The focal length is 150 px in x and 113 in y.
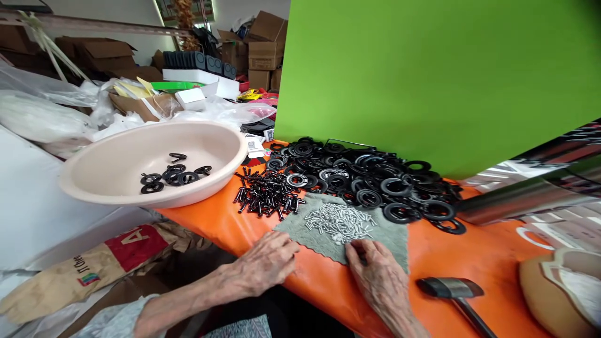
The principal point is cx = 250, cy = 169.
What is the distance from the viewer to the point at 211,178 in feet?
0.911

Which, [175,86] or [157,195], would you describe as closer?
[157,195]

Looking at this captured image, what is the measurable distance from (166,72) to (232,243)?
1.041 meters

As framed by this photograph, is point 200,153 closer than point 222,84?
Yes

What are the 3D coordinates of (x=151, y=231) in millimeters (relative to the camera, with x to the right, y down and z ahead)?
(-419, 349, 620)

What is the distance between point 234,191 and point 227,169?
0.494 feet

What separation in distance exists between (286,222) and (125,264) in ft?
2.005

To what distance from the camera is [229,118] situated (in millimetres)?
537

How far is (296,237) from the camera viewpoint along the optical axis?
31.0cm

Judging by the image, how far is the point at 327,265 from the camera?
0.270 metres

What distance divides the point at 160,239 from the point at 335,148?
2.691 ft

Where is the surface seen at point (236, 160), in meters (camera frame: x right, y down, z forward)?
(-0.029, -0.023, 0.318)

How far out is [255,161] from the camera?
1.726 feet

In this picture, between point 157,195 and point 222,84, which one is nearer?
point 157,195

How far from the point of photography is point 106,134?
58.3cm

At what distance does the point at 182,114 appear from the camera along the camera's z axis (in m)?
0.589

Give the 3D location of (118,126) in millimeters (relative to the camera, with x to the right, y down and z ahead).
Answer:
(-533, -226, 591)

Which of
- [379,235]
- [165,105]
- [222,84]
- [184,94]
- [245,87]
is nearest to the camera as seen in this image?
[379,235]

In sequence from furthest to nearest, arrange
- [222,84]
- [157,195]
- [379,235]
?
[222,84] > [379,235] > [157,195]

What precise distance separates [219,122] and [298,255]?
1.810 ft

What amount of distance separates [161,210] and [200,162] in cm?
26.0

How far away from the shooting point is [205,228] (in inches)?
13.12

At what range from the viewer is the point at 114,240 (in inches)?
21.51
